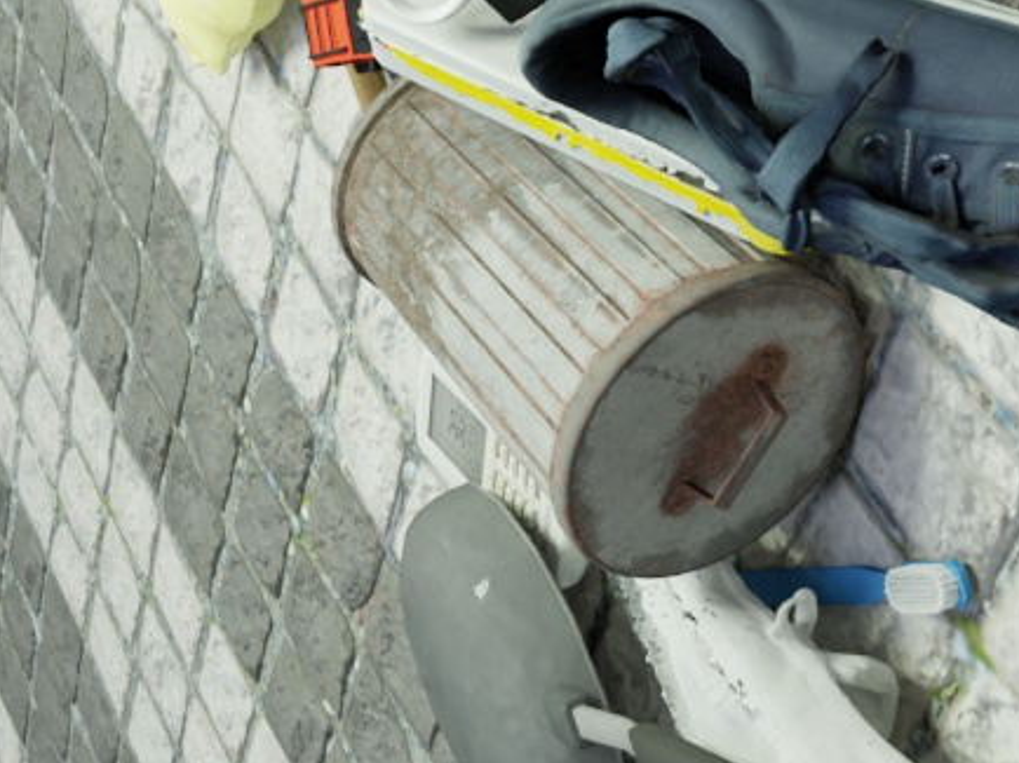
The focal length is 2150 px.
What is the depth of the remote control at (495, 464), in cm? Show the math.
Edge pixels: (424, 396), (588, 571)
Physical span across the view ~ 11.3 cm
Span in the image = sqrt((588 - 424)**2 + (571 - 396)**2) = 240 px
Depth = focal length * physical span / span in the image = 2150 * 11.3 / 240 = 101.2 cm
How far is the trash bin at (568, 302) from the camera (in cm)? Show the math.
Edge pixels: (334, 197), (852, 440)
Physical span across the view ~ 21.9 cm
Span in the image = sqrt((852 - 334)**2 + (440 - 197)**2) = 572 px
Depth = focal length * physical span / span in the image = 2150 * 21.9 / 572 = 82.3 cm
